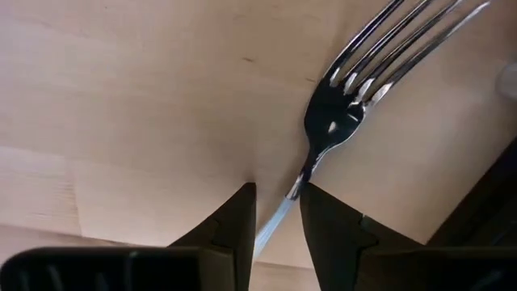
left/right shift for the fork (cm) ... right 1.7
the fork vert. offset from the gripper's centerline, wrist cam (cm) ... up 4.0
the fork distance to camera (cm) ... 8.2
